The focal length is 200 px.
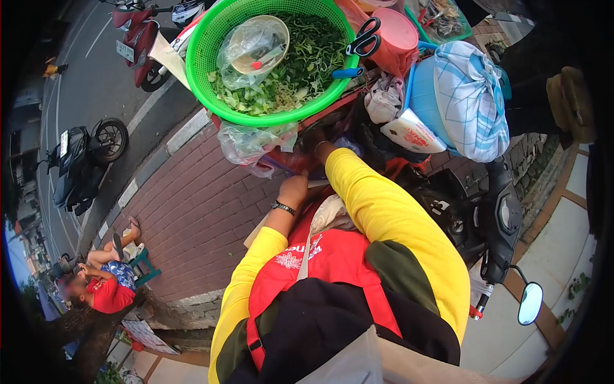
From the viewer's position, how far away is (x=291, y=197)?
50.9 cm

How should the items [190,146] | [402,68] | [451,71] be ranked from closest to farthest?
[451,71] → [402,68] → [190,146]

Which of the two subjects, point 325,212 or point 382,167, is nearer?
point 325,212

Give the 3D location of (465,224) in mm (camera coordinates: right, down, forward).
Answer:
(577, 120, 511)

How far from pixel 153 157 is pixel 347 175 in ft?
5.80

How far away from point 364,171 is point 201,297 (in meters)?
2.26

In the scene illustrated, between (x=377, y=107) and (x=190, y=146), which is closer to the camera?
(x=377, y=107)

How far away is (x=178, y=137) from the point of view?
131.8cm

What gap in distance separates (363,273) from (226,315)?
0.24 m

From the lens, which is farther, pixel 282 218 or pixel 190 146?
pixel 190 146

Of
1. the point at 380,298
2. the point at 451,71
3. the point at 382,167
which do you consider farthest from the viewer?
the point at 382,167

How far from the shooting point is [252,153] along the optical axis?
1.356ft

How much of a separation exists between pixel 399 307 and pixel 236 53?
0.51 m

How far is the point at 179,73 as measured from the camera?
294 millimetres

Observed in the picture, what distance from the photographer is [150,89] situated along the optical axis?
3.725 ft

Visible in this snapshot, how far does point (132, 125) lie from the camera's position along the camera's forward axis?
1.42 meters

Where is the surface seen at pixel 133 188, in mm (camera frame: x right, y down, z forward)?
(-1758, -19, 1460)

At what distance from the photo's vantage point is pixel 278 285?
0.25m

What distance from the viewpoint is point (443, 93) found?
264 millimetres

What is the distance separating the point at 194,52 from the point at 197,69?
4.6cm

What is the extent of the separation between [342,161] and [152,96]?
196.4cm

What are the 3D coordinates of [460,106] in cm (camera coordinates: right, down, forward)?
(28.0, -15.0, 24.1)

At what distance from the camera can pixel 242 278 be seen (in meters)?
0.37
